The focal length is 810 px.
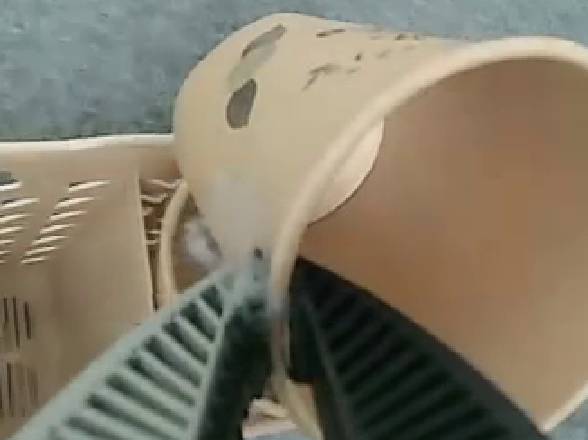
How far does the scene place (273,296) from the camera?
12.2cm

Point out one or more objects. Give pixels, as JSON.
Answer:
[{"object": "held paper cup", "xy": [466, 215]}]

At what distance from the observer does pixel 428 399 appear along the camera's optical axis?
0.10m

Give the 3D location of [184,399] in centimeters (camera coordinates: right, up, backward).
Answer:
(-1.3, -2.2, -10.2)

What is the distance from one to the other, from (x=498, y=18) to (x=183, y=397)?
44.4 cm

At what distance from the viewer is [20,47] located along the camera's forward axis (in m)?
0.38

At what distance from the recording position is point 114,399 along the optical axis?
0.10m

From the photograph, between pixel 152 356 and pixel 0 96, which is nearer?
pixel 152 356

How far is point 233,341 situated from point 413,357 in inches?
1.01

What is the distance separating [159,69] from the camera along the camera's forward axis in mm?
402

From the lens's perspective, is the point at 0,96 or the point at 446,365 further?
the point at 0,96

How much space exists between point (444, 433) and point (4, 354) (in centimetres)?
26.9

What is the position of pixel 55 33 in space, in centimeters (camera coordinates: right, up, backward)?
(-11.1, 8.7, -38.6)

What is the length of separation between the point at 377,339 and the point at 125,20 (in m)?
0.33

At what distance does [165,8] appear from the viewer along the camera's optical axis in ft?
1.35

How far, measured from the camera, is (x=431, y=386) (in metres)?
0.10

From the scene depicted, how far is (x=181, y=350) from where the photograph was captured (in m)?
0.11

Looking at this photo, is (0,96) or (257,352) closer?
(257,352)
